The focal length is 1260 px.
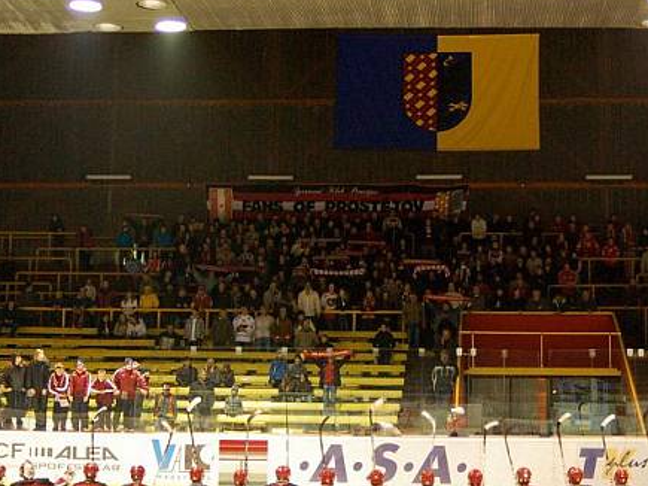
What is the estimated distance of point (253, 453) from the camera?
20931 mm

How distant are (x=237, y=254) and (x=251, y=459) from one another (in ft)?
39.9

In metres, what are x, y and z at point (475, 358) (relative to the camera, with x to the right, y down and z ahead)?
(3.25, 2.47, 26.88)

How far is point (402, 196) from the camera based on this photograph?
110 feet

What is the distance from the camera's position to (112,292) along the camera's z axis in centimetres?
3181

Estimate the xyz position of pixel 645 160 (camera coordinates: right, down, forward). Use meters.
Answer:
(8.80, -2.25, 33.92)

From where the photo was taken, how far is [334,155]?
34.6 meters

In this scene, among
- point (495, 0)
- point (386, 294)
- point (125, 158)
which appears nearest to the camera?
point (495, 0)

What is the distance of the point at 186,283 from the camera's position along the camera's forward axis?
31396mm

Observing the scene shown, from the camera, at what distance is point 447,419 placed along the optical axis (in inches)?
828

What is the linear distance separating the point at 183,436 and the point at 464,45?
51.0 feet

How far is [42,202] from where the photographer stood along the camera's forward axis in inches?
1414

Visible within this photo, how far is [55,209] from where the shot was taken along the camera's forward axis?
3581 centimetres

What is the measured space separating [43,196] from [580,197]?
15.0 meters

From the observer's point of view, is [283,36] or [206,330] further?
[283,36]

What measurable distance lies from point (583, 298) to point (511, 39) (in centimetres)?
717

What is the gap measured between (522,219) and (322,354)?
9.48 m

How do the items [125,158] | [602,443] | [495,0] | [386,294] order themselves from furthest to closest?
[125,158], [386,294], [495,0], [602,443]

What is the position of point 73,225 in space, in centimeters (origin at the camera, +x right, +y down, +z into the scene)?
(-698, -49, 3564)

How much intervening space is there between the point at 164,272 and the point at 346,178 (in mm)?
5825

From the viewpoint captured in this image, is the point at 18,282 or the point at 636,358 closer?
the point at 636,358

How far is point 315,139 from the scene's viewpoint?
34862 mm

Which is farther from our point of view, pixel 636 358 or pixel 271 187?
pixel 271 187
